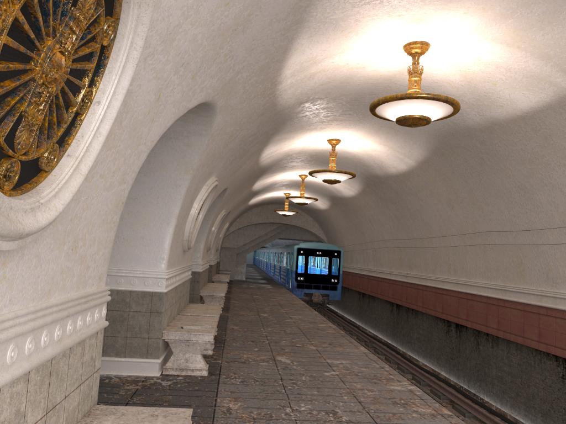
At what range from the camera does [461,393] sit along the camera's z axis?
9.66 metres

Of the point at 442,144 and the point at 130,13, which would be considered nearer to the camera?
the point at 130,13

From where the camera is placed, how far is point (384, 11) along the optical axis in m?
4.75

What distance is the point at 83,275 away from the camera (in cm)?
265

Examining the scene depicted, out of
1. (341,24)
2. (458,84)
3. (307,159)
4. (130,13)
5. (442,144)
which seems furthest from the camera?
(307,159)

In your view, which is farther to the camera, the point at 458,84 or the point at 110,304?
the point at 458,84

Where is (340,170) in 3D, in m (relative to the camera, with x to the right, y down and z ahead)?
(1.16, -0.83, 9.91)

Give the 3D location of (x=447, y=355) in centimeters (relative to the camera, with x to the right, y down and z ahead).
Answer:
(369, 323, 1100)

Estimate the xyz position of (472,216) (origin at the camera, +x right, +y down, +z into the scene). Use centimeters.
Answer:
(364, 8, 943)

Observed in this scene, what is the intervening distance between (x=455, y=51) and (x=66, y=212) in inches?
194

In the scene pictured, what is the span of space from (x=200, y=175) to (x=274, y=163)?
6.02m

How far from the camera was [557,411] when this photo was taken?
723 centimetres

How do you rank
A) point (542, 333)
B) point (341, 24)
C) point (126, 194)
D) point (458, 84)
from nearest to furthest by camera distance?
point (126, 194) < point (341, 24) < point (458, 84) < point (542, 333)

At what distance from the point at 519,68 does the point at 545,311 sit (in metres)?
3.94

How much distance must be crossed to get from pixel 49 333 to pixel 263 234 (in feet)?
77.5

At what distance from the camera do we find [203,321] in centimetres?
685

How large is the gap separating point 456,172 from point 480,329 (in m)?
3.08

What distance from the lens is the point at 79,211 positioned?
2.38 m

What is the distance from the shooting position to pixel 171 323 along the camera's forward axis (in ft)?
21.2

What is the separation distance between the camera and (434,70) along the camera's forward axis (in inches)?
248

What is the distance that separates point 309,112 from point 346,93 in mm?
875

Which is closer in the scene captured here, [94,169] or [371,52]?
[94,169]

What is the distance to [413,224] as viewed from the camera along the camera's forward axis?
41.1 ft
